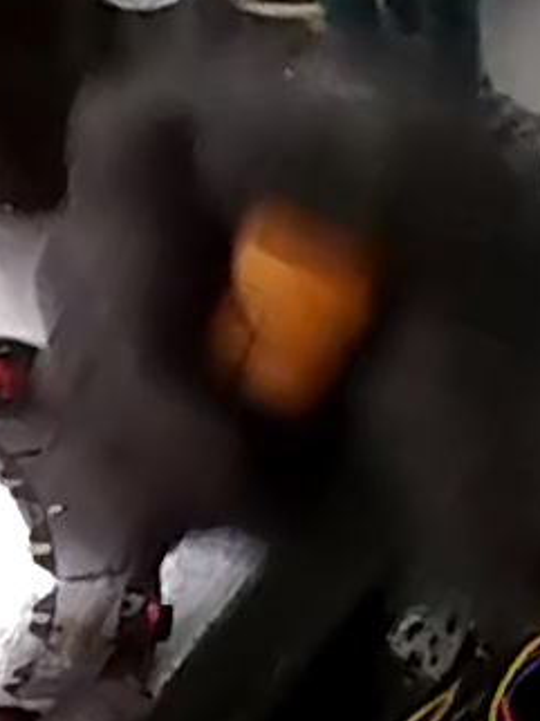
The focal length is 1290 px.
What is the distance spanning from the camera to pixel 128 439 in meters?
0.233

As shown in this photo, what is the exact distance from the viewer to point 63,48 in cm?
48.2

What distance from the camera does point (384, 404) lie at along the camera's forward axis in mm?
226

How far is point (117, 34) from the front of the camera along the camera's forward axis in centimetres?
49.3

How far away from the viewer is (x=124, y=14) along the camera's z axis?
49.2 cm

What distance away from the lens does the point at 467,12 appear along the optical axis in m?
0.592

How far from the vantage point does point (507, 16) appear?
5.014ft

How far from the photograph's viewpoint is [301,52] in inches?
29.11
